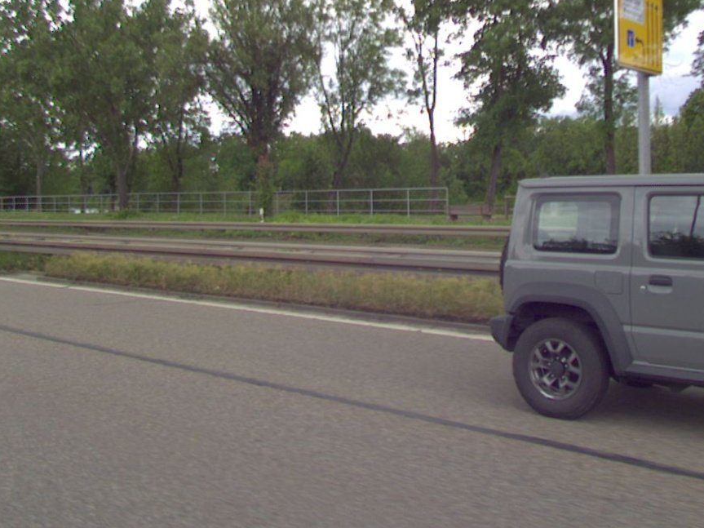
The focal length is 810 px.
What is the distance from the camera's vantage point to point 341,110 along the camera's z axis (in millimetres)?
42375

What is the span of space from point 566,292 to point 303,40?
30797 mm

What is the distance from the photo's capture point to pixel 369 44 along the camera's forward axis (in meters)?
43.8

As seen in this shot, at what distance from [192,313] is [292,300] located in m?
1.49

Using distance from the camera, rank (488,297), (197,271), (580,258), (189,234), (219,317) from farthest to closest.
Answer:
(189,234) > (197,271) > (219,317) > (488,297) > (580,258)

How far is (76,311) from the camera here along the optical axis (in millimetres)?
12467

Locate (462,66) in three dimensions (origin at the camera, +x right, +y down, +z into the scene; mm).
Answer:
(4676, -8113, 33832)

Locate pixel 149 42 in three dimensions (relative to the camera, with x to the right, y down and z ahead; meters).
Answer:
(-9.81, -10.47, 39.06)

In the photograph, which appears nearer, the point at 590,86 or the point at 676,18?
the point at 676,18

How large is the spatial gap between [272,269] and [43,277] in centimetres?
739

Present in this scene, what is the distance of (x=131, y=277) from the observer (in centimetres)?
1545

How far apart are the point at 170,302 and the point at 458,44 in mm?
27595

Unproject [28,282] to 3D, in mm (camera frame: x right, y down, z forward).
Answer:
(-7093, 376, 18231)

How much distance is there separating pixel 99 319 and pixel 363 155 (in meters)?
35.6

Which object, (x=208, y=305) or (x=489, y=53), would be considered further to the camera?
(x=489, y=53)

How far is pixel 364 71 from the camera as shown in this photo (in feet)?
136

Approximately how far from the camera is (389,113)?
4354cm

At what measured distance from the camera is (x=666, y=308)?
17.1ft

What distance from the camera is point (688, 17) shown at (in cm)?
2748

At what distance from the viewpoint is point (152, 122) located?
140 feet

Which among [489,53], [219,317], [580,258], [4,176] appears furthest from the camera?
[4,176]

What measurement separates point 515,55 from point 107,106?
2274 centimetres

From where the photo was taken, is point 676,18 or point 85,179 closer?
point 676,18
